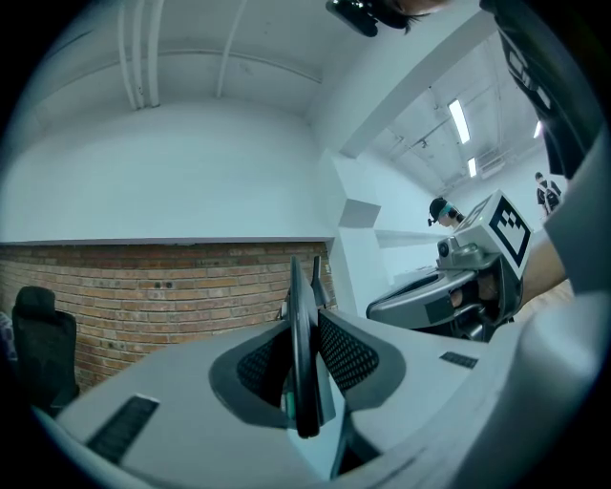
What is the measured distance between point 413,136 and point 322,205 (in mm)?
2541

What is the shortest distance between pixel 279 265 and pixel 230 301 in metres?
0.367

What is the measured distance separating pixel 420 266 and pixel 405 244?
1.669 feet

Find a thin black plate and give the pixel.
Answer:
[302,343]

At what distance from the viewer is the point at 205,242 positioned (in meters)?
0.691

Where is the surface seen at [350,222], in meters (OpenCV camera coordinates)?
(0.333, -0.154, 1.034)

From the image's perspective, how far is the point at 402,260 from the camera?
164.3cm

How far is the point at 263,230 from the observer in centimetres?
79.9

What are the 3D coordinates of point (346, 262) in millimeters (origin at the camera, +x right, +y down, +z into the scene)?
(269, 131, 941)

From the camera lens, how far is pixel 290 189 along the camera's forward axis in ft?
3.256

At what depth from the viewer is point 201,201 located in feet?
2.240

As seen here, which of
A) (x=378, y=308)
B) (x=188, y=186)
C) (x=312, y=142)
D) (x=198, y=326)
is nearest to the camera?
(x=378, y=308)

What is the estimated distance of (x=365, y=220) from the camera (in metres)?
1.095

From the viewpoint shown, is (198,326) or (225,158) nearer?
(198,326)

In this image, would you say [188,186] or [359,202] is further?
[359,202]

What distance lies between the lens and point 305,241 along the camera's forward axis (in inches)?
39.14

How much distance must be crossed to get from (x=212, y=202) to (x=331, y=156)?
36.21 inches

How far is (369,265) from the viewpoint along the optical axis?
1.018 m
